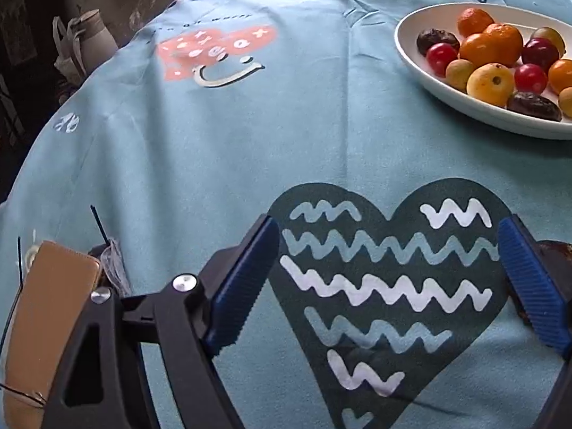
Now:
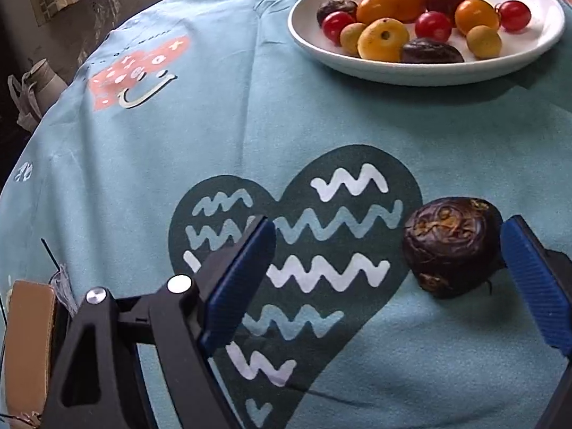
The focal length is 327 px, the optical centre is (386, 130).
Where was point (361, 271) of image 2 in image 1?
[468, 296]
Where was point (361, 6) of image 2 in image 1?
[466, 43]
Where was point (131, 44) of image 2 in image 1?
[203, 19]
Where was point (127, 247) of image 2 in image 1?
[205, 237]
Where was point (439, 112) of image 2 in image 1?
[533, 161]
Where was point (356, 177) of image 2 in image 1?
[463, 209]
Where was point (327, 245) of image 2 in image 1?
[438, 269]
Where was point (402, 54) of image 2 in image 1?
[510, 102]
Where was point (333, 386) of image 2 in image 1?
[437, 397]
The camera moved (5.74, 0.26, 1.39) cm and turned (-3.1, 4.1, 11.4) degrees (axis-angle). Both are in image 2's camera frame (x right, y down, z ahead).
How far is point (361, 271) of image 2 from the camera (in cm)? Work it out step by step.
Match in image 1: (468, 296)
Lens distortion: too large to triangulate
Depth ≈ 13.9 cm
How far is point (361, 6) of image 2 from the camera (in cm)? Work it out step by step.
Match in image 1: (466, 43)
Lens distortion: too large to triangulate
Depth ≈ 27.2 cm
